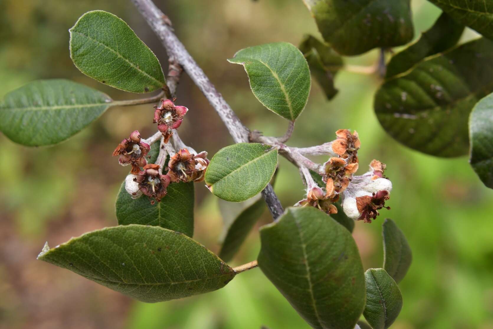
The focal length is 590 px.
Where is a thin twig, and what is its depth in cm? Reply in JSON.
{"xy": [286, 151], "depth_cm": 17.6}
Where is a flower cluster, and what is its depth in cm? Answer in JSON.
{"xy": [154, 172], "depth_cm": 16.9}
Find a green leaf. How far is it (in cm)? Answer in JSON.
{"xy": [143, 262], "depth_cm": 16.0}
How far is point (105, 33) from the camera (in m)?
0.173
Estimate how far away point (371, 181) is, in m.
0.172
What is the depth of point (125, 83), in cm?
17.8
